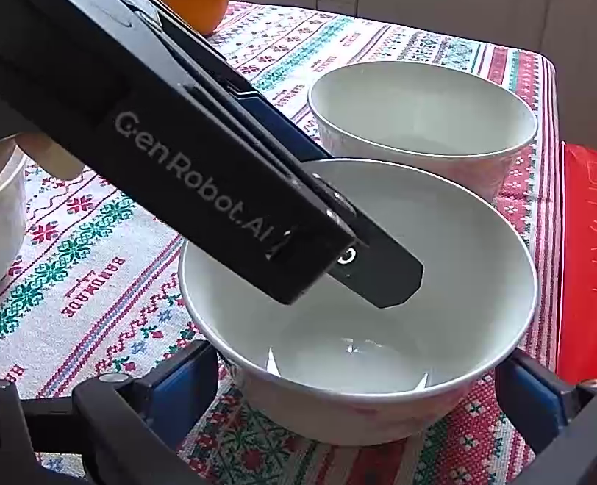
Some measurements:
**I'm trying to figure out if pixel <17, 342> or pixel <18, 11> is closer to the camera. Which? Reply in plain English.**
That's pixel <18, 11>.

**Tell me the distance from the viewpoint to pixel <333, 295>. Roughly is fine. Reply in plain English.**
Somewhere near 183 millimetres.

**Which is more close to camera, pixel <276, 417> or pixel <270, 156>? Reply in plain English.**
It's pixel <270, 156>.

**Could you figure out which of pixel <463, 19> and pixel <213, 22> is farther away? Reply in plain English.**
Pixel <463, 19> sits farther back.

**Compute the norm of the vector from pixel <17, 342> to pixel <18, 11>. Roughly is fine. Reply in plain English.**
My estimate is 167 millimetres.

